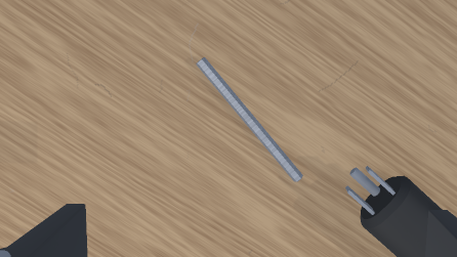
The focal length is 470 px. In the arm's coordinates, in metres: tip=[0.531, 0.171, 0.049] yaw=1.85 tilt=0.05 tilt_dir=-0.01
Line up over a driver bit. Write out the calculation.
Driver bit: at (249, 119)
Going straight down, the gripper lands at: (261, 143)
Gap right in the picture ≈ -0.006 m
Gap up in the picture ≈ 0.012 m
Picture right, in the arm's axes = (cos(yaw), sin(yaw)) = (cos(1.85), sin(1.85)) = (-0.276, 0.961)
Picture up, in the arm's axes = (-sin(yaw), cos(yaw)) = (-0.961, -0.276)
Move = gap right × picture right + gap up × picture up = -0.006 × (-0.276, 0.961) + 0.012 × (-0.961, -0.276) = (-0.010, -0.009) m
New position = tip + move = (0.531, 0.171) + (-0.010, -0.009) = (0.521, 0.162) m
Length of the move = √((-0.010)² + (-0.009)²) = 0.013 m
Already lined up (within 0.02 m)? 0.013 < 0.02, so yes
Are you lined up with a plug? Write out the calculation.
Plug: at (397, 216)
Going straight down, the gripper lands at: (261, 143)
Gap right in the picture ≈ 0.060 m
Gap up in the picture ≈ -0.024 m
Picture right, in the arm's axes = (cos(yaw), sin(yaw)) = (cos(1.85), sin(1.85)) = (-0.276, 0.961)
Picture up, in the arm's axes = (-sin(yaw), cos(yaw)) = (-0.961, -0.276)
Move = gap right × picture right + gap up × picture up = 0.060 × (-0.276, 0.961) + (-0.024) × (-0.961, -0.276) = (0.007, 0.064) m
New position = tip + move = (0.531, 0.171) + (0.007, 0.064) = (0.538, 0.235) m
Length of the move = √(0.007² + 0.064²) = 0.064 m
Lined up (within 0.02 m)? 0.064 ≥ 0.02, so no
